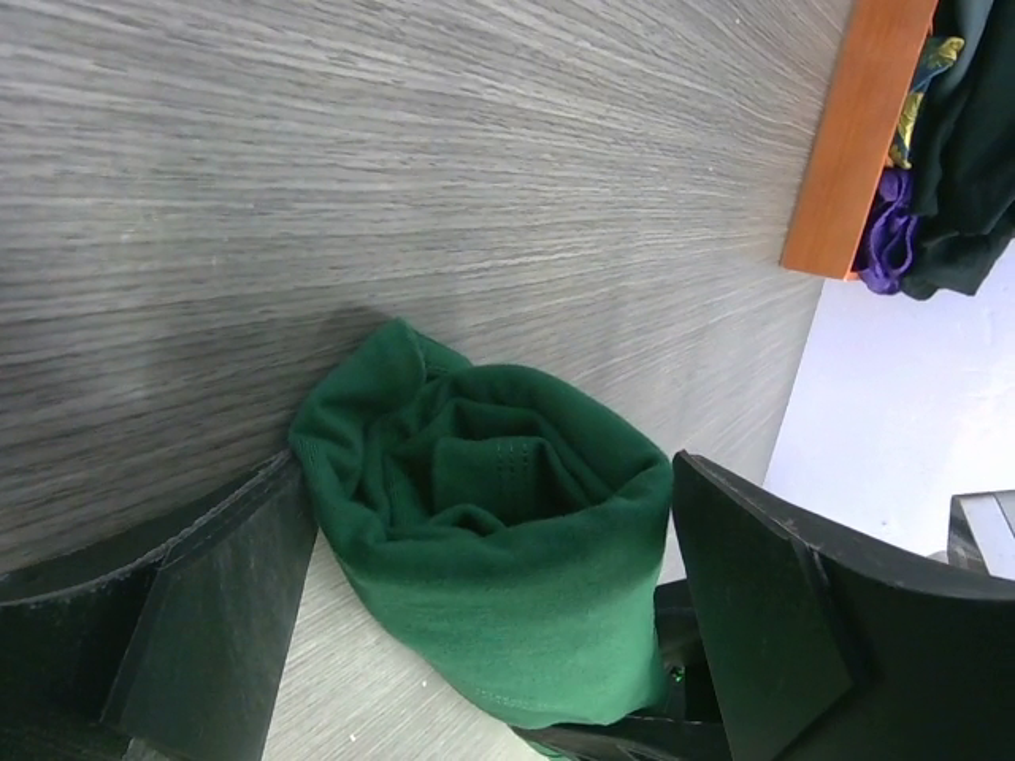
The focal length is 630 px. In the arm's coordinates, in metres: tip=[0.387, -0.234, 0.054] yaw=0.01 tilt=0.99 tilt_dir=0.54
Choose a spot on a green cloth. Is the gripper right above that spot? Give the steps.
Green cloth: at (492, 508)
Going straight down, the gripper lands at: (494, 460)
Error right in the picture: about -0.006 m
Error up in the picture: about -0.010 m
Picture right, in the arm's axes = (cos(yaw), sin(yaw)) = (cos(0.01), sin(0.01)) = (1.000, 0.010)
Picture up, in the arm's axes = (-sin(yaw), cos(yaw)) = (-0.010, 1.000)
Move = error right * picture right + error up * picture up = -0.006 * (1.000, 0.010) + (-0.010) * (-0.010, 1.000) = (-0.006, -0.010) m
Goal = tip + move = (0.387, -0.234) + (-0.006, -0.010) = (0.381, -0.244) m
Length of the move = sqrt((-0.006)^2 + (-0.010)^2) = 0.012 m
Lined up (within 0.02 m)? 0.012 < 0.02, so yes
